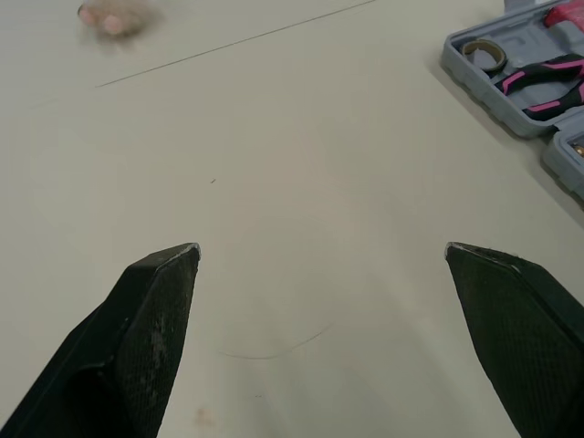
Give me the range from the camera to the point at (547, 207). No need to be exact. 25 centimetres
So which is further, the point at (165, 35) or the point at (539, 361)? the point at (165, 35)
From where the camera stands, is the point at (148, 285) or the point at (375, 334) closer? the point at (148, 285)
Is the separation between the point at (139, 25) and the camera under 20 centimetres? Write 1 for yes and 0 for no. 0
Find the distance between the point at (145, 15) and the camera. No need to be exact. 35 centimetres
